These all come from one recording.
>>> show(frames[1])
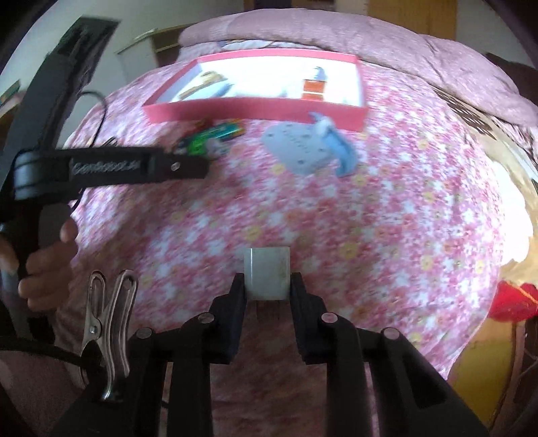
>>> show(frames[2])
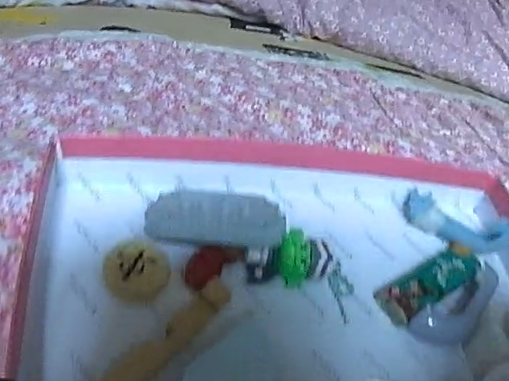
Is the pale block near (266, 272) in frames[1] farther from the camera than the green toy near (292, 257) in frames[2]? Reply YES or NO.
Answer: NO
